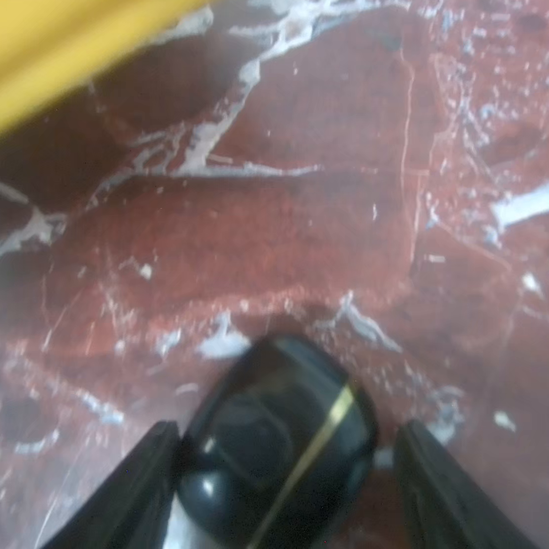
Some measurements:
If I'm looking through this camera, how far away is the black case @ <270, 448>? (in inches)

about 3.4 in

